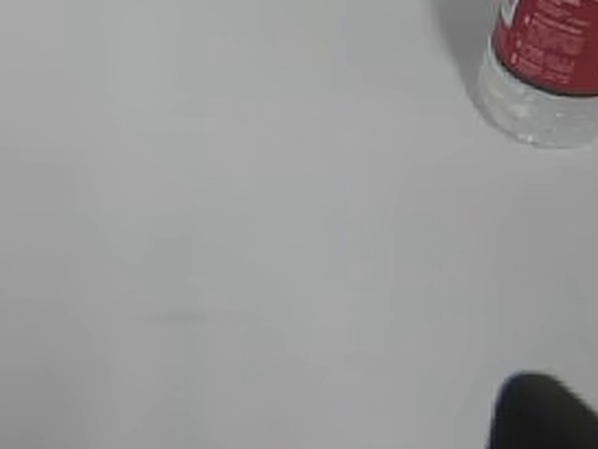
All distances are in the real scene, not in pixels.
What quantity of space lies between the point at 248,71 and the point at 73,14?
0.092 m

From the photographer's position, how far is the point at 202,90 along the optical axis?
18.80 inches

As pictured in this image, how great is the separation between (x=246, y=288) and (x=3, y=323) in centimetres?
9.1

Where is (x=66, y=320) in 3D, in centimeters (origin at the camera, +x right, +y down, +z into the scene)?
(-8.5, 3.5, 39.4)

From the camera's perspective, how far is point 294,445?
0.373 metres

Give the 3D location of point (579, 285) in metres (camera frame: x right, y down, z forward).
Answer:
(0.106, 0.023, 0.428)

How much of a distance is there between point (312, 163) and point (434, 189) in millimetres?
52

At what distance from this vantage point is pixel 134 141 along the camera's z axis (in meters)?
0.454

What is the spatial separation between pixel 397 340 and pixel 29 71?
0.206 meters

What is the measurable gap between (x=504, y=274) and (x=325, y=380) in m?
0.087

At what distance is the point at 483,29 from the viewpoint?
52.3 centimetres

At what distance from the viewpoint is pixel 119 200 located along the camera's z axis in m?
0.433

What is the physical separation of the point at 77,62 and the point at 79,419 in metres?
0.182

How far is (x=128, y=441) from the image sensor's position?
367mm

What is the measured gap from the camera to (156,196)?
43.6cm

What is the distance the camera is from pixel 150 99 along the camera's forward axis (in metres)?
0.472

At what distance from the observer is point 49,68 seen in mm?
478

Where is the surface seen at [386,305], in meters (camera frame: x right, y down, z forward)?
(0.033, 0.030, 0.413)
